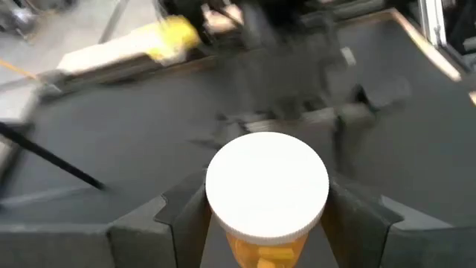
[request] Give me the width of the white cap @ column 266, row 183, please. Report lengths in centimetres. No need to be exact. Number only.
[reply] 4
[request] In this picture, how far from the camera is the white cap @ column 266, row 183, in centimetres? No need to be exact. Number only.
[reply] 9
